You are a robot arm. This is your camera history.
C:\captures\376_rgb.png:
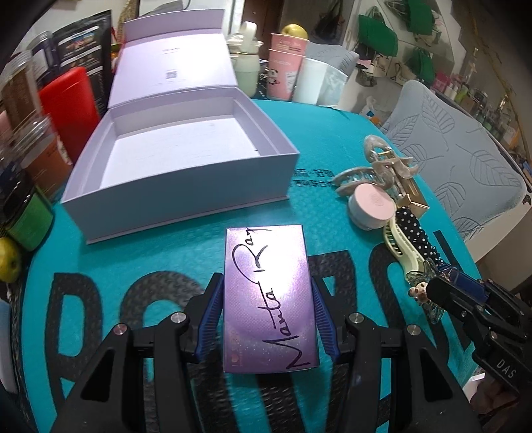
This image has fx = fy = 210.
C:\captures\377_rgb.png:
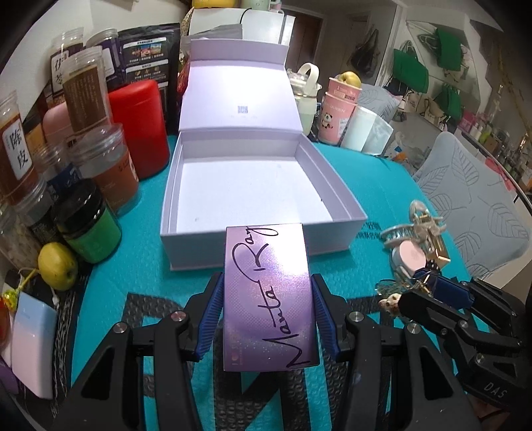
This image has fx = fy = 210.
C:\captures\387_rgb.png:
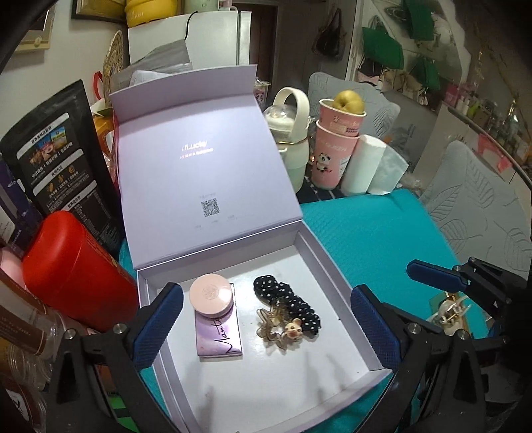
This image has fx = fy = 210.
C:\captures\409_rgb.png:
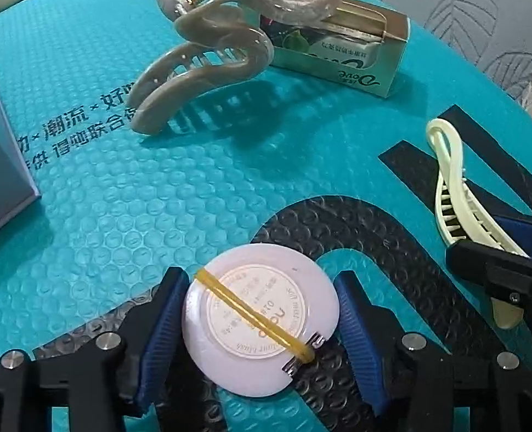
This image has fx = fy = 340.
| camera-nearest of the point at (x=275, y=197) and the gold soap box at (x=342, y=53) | The point at (x=275, y=197). |
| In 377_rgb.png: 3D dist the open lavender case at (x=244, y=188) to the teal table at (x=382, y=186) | 297 millimeters. |
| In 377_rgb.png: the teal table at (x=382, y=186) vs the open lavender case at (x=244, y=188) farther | The teal table. |
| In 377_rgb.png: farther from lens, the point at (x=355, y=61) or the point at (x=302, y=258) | The point at (x=355, y=61). |
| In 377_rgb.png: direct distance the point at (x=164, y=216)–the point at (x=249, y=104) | 271 millimeters. |
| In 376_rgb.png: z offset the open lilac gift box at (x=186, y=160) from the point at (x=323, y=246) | 45 millimeters. |
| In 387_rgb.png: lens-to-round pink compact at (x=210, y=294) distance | 208 millimeters. |
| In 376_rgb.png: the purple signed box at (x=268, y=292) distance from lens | 107 millimeters. |
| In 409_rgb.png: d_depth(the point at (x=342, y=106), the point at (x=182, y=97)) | 36 millimeters. |
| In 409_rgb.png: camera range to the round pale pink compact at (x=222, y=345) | 103 millimeters. |
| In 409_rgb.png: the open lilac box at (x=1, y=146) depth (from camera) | 107 millimeters. |
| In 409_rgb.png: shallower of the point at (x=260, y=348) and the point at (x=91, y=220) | The point at (x=260, y=348). |
